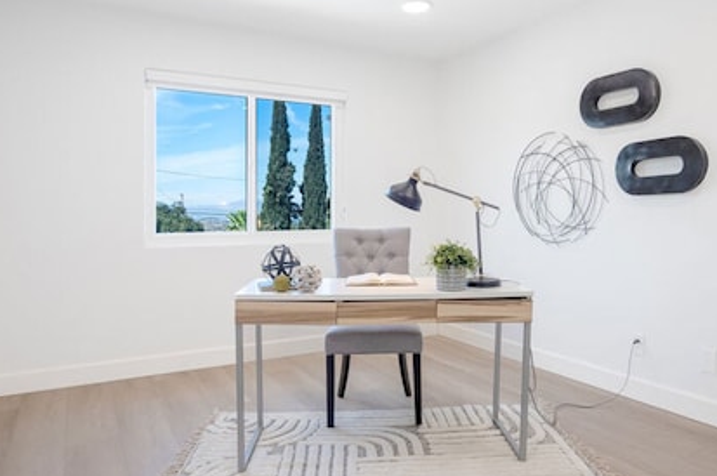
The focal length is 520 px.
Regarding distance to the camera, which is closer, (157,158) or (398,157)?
(157,158)

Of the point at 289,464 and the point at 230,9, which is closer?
the point at 289,464

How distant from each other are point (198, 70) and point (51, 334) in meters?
1.93

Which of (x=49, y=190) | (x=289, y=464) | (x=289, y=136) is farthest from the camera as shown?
(x=289, y=136)

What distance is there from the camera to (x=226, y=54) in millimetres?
3721

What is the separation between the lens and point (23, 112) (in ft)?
10.4

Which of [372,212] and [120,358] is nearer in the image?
[120,358]

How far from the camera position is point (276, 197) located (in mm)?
4060

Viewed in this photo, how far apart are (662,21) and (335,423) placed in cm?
275

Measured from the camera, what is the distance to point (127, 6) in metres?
3.37

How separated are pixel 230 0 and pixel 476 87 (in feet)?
6.45

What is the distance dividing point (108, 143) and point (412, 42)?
2300 mm

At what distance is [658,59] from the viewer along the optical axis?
2.71m

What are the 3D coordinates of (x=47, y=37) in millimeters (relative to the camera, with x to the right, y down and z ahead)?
(-1870, -1220, 3221)

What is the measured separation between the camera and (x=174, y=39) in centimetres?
355

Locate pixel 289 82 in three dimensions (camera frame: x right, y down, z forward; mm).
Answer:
(-519, -1188, 3940)

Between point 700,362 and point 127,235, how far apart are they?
3.43 m

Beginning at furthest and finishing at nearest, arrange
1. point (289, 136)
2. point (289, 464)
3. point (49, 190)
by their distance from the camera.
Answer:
1. point (289, 136)
2. point (49, 190)
3. point (289, 464)

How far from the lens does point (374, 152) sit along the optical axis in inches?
169

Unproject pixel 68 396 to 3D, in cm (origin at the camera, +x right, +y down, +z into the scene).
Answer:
(-165, 90, 314)

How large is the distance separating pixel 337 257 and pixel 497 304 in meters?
1.10

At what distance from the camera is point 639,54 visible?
2808mm

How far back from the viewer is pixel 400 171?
4.43m
